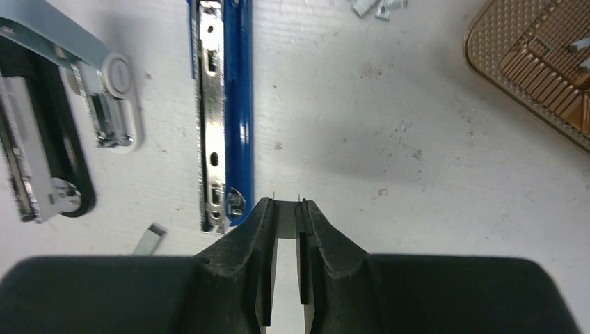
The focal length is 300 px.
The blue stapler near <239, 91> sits 18.2 centimetres from the camera.
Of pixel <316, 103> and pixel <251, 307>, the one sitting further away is pixel <316, 103>.
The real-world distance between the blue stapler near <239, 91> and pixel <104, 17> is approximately 9.4 centimetres.
